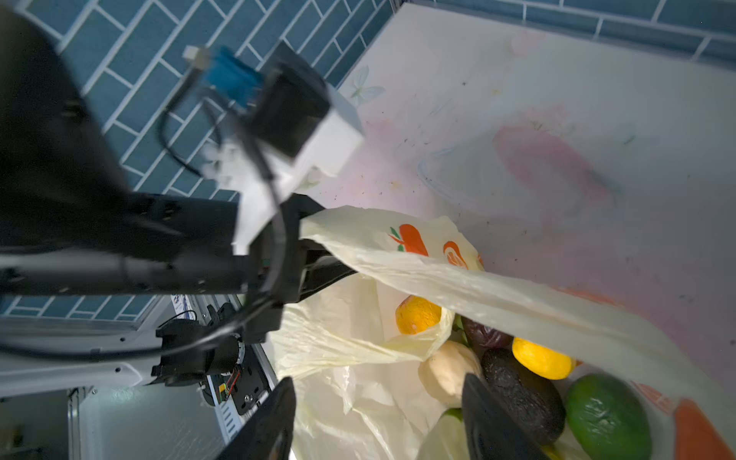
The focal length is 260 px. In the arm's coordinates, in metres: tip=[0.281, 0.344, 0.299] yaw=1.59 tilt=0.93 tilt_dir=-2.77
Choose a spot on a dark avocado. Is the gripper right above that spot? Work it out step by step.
Dark avocado: pixel (521, 394)
Where the gripper would land: (457, 362)
Offset right in the picture ≈ 0.056 m
Offset up in the picture ≈ -0.028 m
Picture right, in the arm's axes = (cos(yaw), sin(yaw)) = (cos(1.59), sin(1.59)) = (-0.019, 1.000)
Picture up, in the arm's axes = (-sin(yaw), cos(yaw)) = (-1.000, -0.019)
Move = offset right × picture right + offset up × picture up = 0.056 × (-0.019, 1.000) + (-0.028) × (-1.000, -0.019) = (0.027, 0.057) m
New position = tip + move = (0.281, 0.344) + (0.027, 0.057) = (0.308, 0.401) m
Length of the move = √(0.027² + 0.057²) = 0.063 m
Lined up (within 0.02 m)? 0.063 ≥ 0.02, so no
